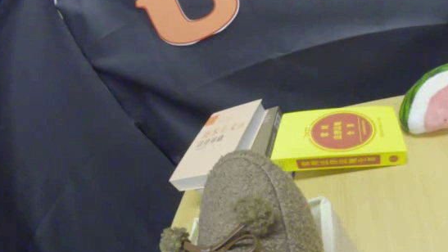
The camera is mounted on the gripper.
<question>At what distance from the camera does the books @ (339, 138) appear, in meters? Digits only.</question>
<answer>0.482</answer>
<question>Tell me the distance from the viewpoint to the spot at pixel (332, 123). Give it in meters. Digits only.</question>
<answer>0.532</answer>
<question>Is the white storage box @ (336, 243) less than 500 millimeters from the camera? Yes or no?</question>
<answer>yes</answer>
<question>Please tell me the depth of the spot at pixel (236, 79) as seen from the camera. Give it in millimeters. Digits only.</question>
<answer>853</answer>
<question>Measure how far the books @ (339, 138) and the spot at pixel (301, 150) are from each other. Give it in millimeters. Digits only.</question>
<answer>81</answer>
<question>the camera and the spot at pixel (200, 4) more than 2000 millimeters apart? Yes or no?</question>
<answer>no</answer>
